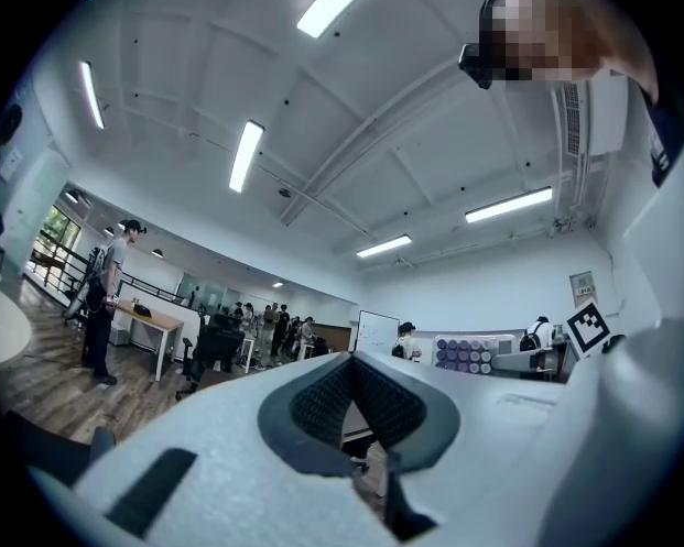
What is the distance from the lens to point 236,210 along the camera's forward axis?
3.07 metres

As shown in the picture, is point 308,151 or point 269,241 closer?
point 308,151

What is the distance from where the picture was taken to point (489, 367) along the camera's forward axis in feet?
0.61

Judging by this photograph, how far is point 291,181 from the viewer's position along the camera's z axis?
2739 mm

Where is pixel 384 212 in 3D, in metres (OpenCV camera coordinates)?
(0.819, -1.164, 3.013)

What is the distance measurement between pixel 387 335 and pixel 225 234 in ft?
13.05

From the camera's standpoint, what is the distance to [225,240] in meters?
2.90

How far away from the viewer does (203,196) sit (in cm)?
263.4

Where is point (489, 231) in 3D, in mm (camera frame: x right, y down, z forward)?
(2717, -777, 2402)

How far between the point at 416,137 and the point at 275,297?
5.74 meters

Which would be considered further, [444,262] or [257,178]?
[444,262]

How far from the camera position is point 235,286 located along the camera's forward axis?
4845 mm

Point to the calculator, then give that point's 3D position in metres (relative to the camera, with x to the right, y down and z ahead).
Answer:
(477, 354), at (0.221, 0.134, 0.209)

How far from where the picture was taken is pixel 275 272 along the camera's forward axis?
11.500 feet

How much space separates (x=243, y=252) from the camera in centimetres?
312.0

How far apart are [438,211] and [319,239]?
2.91 m

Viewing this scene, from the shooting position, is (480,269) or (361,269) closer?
(480,269)

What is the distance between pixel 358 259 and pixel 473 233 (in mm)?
2997
